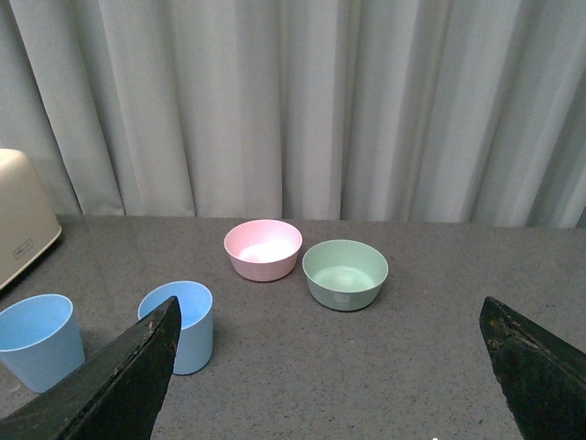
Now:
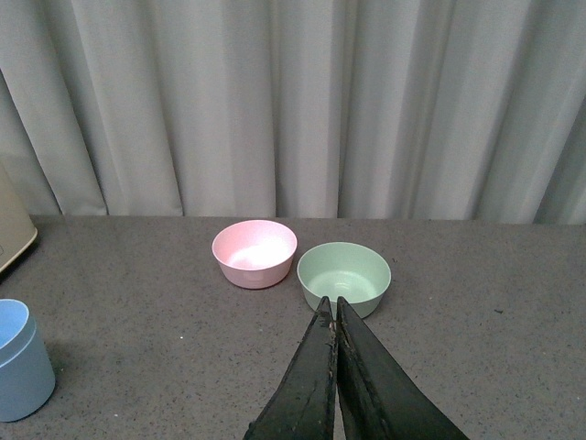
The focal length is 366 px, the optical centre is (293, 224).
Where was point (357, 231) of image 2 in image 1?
[358, 231]
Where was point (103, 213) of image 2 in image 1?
[120, 213]
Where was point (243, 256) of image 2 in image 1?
[252, 251]
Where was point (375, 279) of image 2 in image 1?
[374, 272]
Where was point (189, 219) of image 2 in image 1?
[201, 219]
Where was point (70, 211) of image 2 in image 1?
[90, 211]
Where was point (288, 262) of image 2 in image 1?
[294, 257]
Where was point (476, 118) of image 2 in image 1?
[469, 127]
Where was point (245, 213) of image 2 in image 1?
[254, 214]
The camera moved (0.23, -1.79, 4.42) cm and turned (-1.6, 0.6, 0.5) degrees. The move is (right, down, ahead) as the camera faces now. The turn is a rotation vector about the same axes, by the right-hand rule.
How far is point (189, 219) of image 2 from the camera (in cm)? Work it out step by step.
Same point in image 1: (201, 219)
Lens distortion: small
Corrected for the turn = (201, 219) rotated by (1.6, -0.6, -0.5) degrees = (197, 210)
Parallax in y = 210 − 219 = -9 px, too small to triangulate
Depth by eye ≈ 66.7 cm
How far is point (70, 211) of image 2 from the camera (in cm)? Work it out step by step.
Same point in image 1: (90, 211)
Lens distortion: small
Corrected for the turn = (90, 211) rotated by (1.6, -0.6, -0.5) degrees = (85, 202)
Parallax in x = 85 − 70 = 15 px
Pixels from centre = 85 − 293 = -208 px
Depth = (focal length × move right − pixels from centre × move ahead) / parallax = (366 × 0.23 − (-208) × 4.42) / 15 = (84.18 − (-919.36)) / 15 = 1003.54 / 15 = 66.9 cm
